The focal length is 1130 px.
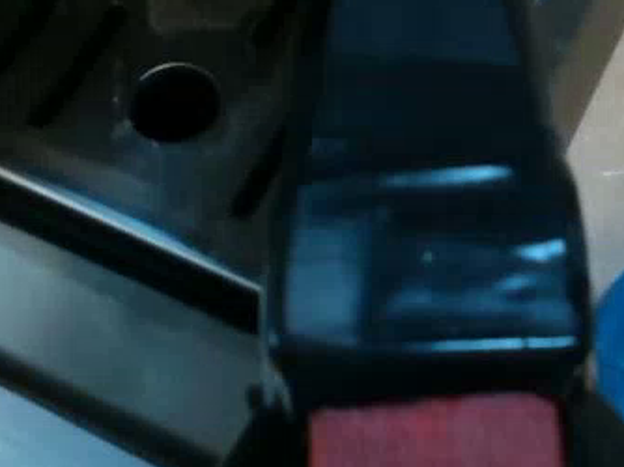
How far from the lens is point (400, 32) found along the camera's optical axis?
9.9 cm

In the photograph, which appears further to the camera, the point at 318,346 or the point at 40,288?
the point at 40,288

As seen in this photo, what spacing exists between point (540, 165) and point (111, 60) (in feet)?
0.551

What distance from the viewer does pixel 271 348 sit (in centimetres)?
8.8

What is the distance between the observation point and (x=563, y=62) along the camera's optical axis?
0.795 ft

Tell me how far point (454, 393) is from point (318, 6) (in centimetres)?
3.8

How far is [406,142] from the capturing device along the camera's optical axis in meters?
0.094

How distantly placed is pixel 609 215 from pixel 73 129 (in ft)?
0.433

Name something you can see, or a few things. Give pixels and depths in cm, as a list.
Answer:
- holder [421, 111]: 9.6 cm

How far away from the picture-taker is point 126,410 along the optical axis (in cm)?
21.9

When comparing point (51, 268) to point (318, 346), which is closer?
point (318, 346)

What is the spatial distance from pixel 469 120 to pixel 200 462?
0.134 metres

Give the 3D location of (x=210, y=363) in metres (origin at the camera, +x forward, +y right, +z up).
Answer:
(0.217, -0.019, -0.025)

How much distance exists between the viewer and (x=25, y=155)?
23.7 centimetres

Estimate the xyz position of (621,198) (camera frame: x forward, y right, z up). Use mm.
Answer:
(282, 78, 9)

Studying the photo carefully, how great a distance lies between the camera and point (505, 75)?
9.7cm

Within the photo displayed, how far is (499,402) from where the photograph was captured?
0.291 feet
